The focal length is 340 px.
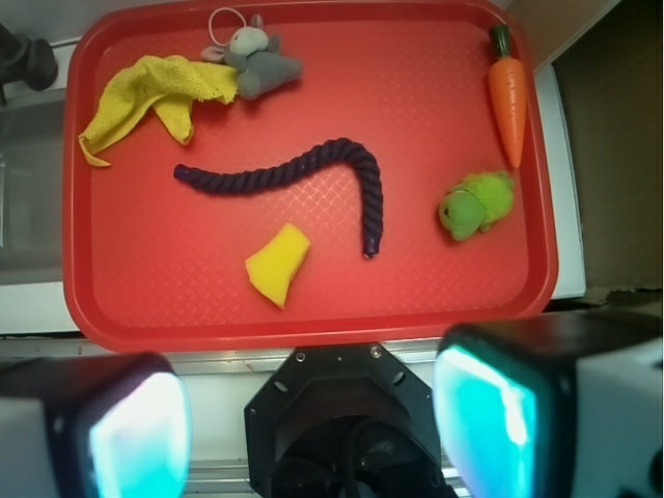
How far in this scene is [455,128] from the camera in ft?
0.965

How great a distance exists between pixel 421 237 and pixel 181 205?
203mm

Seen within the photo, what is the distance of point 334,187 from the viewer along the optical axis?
28.7cm

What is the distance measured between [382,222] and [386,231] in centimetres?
1.1

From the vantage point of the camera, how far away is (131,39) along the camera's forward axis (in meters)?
0.289

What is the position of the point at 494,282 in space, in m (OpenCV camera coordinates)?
(0.152, 0.024, 0.286)

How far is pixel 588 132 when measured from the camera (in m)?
0.279

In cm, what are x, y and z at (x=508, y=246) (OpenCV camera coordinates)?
(16.6, -0.6, 28.9)

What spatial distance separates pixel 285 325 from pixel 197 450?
0.130 m

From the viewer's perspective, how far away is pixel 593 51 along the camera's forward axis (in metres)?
0.260

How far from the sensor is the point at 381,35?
0.295 meters

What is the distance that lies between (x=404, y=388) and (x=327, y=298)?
9.2cm

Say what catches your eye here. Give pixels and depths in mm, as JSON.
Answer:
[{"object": "tray", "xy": [312, 322], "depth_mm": 278}]

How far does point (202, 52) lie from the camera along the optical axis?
0.921 ft

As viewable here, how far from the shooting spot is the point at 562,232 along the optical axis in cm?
29.5
